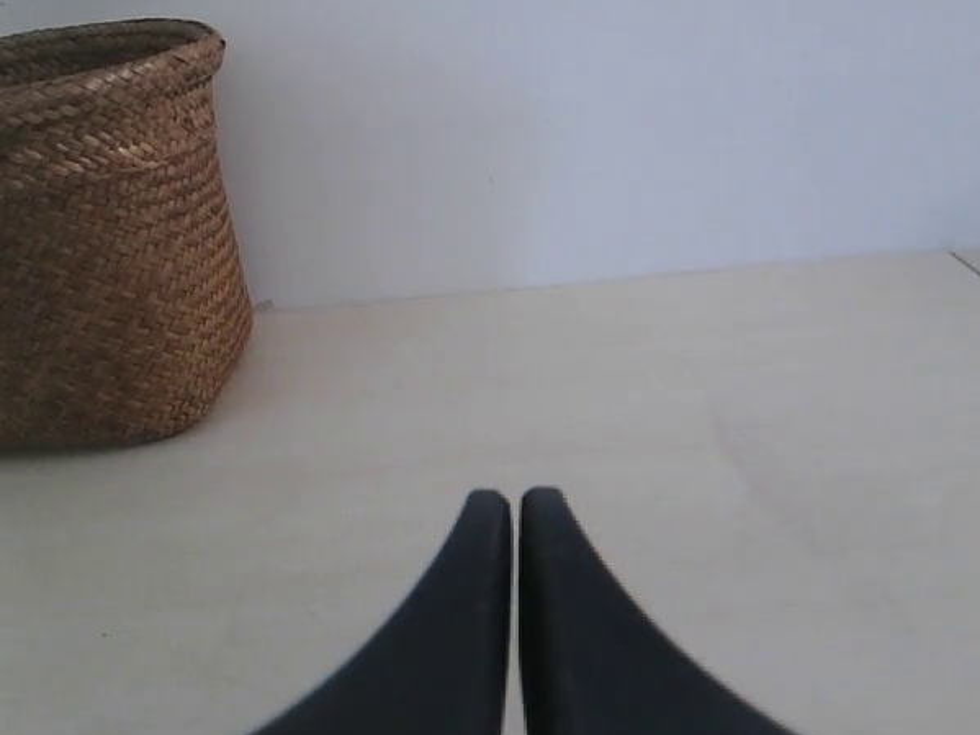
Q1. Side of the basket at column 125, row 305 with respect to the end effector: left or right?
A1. left

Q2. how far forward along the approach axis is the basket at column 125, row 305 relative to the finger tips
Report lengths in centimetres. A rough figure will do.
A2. 36 cm

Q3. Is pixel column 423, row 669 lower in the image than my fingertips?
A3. yes

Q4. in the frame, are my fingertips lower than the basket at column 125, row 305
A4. yes

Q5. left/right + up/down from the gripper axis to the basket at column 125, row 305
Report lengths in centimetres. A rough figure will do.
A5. left 23 cm, then down 8 cm

